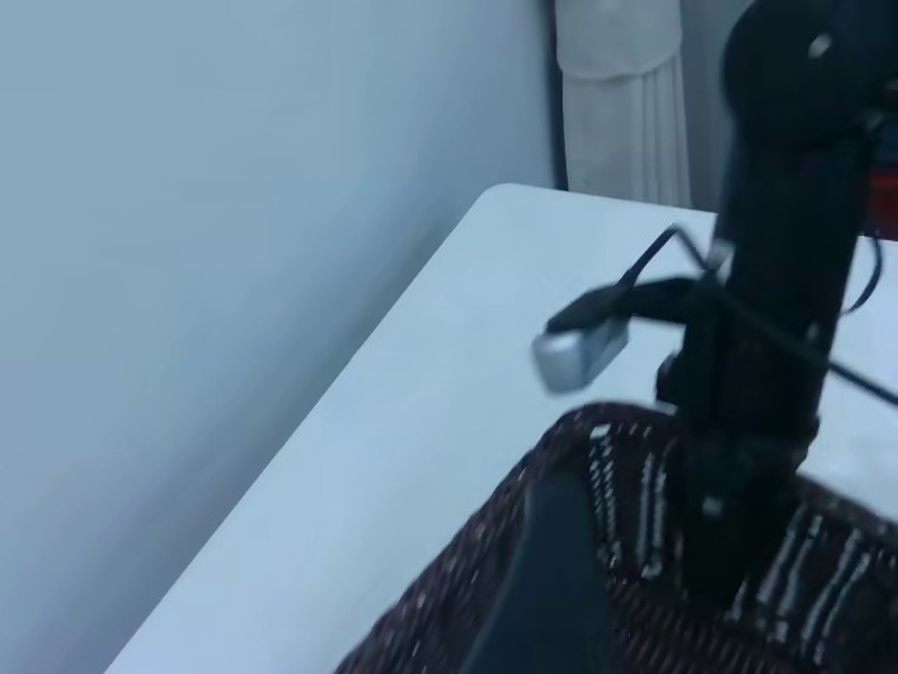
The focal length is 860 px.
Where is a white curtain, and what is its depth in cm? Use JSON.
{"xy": [623, 100], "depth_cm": 128.9}
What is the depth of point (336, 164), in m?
0.889
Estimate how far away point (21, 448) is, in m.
0.640
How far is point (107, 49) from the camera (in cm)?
62.5
